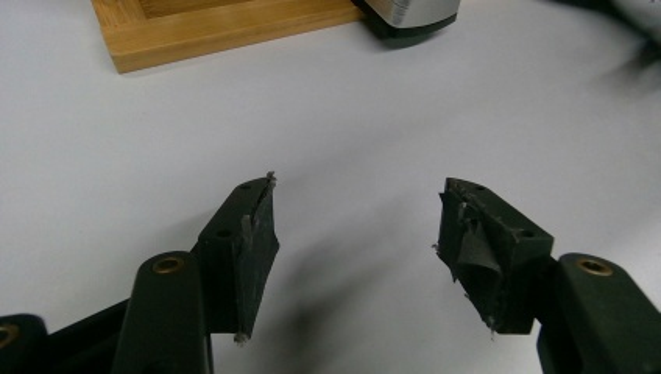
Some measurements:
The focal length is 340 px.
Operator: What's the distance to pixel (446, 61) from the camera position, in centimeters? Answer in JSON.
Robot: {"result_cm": 19.7}
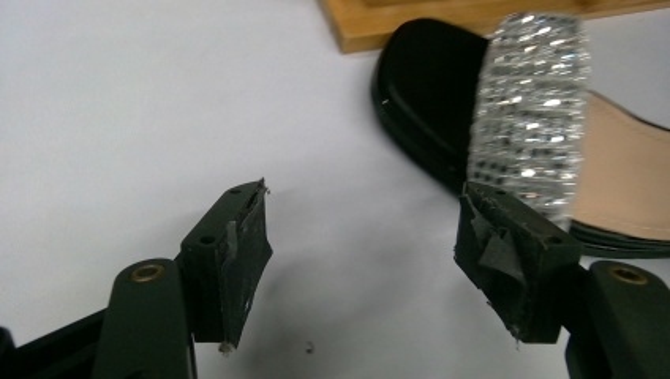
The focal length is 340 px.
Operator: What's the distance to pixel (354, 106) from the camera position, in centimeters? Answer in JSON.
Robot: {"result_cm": 16.0}
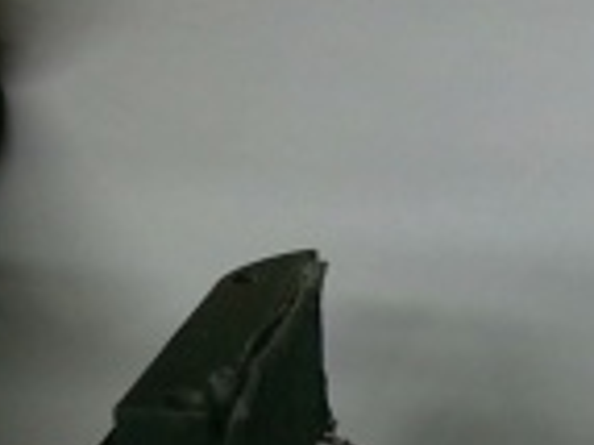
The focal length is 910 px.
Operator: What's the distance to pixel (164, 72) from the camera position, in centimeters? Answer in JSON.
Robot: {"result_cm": 18.6}
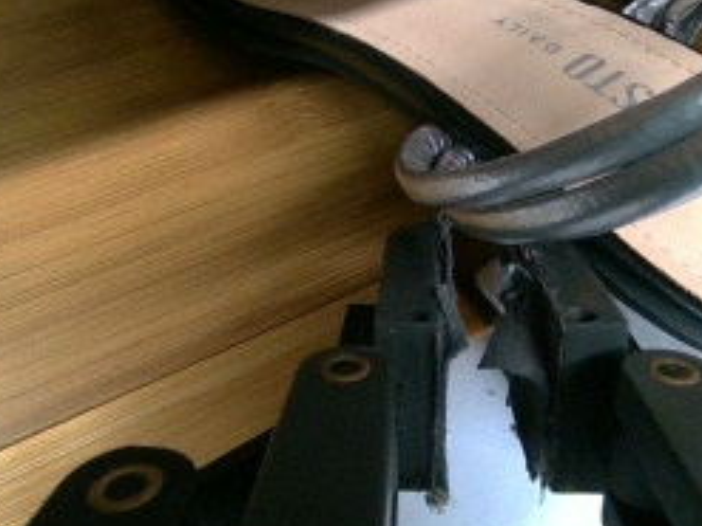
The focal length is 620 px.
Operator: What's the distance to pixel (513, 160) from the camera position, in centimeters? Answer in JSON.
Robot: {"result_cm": 7.2}
